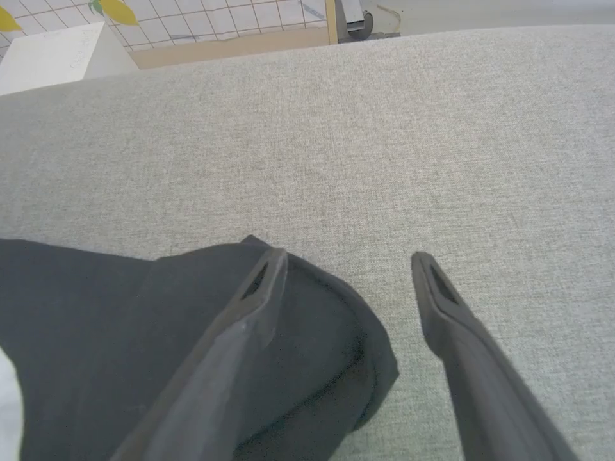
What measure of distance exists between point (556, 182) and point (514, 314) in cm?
8.2

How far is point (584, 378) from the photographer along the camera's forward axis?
12.0 centimetres

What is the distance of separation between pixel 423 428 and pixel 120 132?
0.799ft

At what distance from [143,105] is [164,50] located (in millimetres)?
632

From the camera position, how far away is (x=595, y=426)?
0.371 feet

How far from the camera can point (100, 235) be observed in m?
0.179

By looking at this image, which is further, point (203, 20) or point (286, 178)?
point (203, 20)

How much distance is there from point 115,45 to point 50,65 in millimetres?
135

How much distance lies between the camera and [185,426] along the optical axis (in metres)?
0.057

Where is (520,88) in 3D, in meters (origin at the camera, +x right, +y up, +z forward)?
(0.142, 0.095, 0.195)

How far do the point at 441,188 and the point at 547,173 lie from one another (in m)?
0.062

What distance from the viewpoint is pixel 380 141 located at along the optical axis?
0.606 ft

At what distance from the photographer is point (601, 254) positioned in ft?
0.462

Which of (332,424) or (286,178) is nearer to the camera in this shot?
(332,424)

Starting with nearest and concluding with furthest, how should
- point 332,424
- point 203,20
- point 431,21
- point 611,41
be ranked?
point 332,424 → point 611,41 → point 203,20 → point 431,21

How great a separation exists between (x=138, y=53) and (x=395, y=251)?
0.837 metres

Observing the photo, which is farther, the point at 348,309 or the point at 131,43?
the point at 131,43

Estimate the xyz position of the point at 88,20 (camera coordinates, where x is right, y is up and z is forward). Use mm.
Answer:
(-451, 434, 665)

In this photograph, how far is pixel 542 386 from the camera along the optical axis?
0.121 meters

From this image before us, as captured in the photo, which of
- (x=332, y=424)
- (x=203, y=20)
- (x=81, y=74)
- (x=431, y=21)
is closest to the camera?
(x=332, y=424)

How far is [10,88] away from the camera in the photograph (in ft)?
2.021

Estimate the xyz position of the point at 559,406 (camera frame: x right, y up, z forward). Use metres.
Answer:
(0.103, -0.073, 0.117)

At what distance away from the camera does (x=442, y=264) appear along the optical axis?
147 mm
